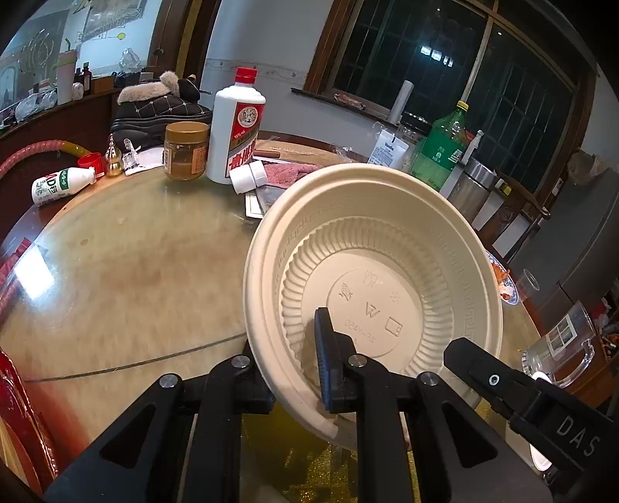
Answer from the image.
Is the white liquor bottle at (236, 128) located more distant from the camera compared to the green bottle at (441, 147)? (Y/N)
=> N.
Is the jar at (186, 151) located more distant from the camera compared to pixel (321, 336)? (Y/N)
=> Y.
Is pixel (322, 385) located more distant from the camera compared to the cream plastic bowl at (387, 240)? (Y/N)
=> N.
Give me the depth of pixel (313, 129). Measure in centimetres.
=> 138.5
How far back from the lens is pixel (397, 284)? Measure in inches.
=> 5.8
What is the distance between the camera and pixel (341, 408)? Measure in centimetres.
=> 6.5
